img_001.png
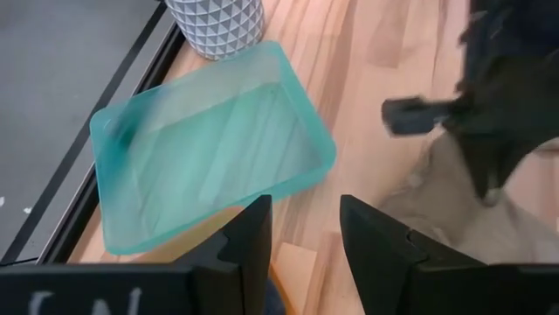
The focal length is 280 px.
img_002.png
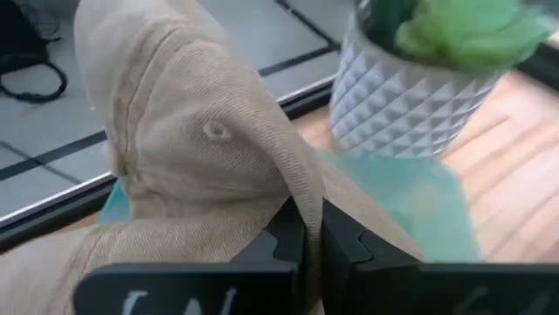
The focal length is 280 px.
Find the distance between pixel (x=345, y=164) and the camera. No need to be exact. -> Depth: 0.30 m.
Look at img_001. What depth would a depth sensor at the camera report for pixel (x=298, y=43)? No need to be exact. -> Looks like 0.43 m.
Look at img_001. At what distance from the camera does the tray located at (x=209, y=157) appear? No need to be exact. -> That's 0.37 m.
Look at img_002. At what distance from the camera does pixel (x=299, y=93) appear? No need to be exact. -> 0.34 m, roughly.
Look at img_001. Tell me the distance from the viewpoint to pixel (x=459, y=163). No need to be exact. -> It's 0.33 m away.
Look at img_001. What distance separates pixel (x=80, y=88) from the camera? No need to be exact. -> Its depth is about 1.67 m.
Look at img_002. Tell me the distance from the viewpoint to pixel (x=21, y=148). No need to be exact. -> Somewhere near 1.36 m.
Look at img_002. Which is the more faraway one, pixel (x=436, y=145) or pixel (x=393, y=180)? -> The farther one is pixel (x=393, y=180).
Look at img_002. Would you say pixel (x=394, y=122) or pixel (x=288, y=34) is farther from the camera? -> Looks like pixel (x=288, y=34).
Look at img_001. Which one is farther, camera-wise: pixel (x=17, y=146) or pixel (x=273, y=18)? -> Pixel (x=17, y=146), by depth.
